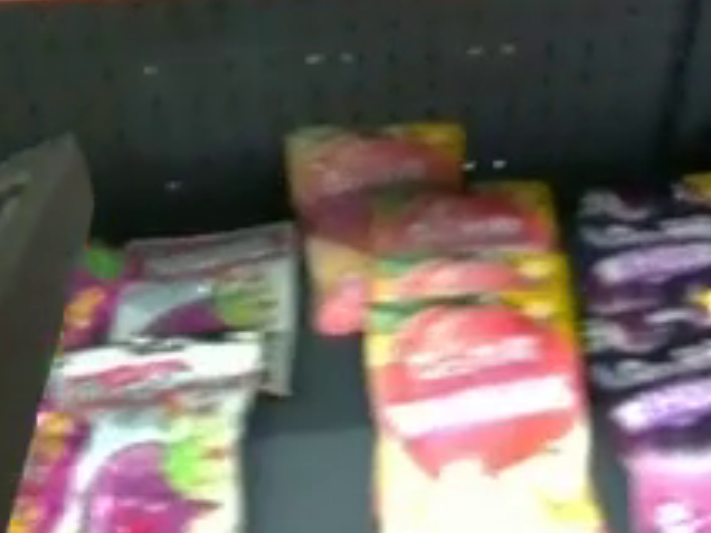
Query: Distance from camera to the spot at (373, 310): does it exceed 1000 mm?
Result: no
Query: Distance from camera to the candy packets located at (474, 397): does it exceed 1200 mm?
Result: no
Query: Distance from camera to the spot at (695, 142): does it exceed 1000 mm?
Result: no
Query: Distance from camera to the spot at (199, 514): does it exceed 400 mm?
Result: yes
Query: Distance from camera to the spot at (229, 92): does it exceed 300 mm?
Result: yes
